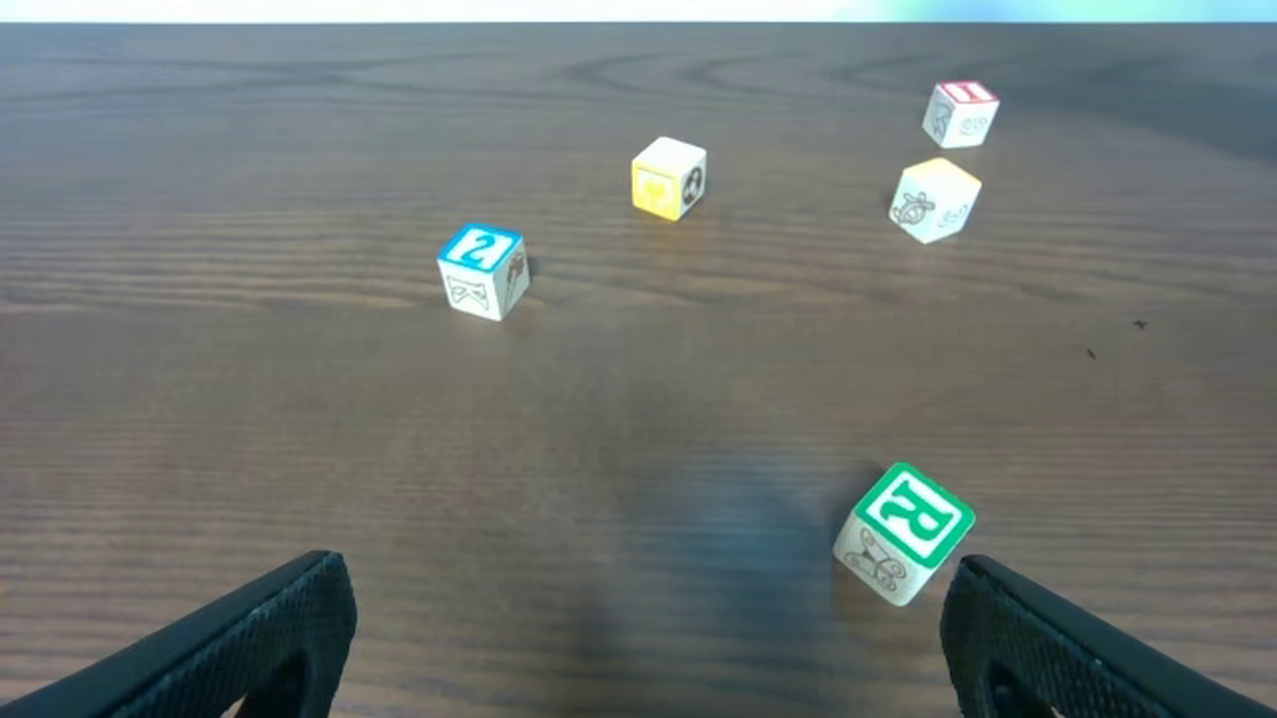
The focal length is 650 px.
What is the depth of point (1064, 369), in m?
0.29
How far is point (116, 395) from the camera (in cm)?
27.5
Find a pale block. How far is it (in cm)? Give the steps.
Pixel: (485, 252)
Edges: (439, 263), (529, 280)
Apparent size = sqrt((529 - 439)^2 + (280 - 263)^2) = 92 px
Real size: about 4.3 cm
Depth = focal length * real size / apparent size = 650 * 4.3 / 92 = 30.4 cm
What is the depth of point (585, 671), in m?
0.20
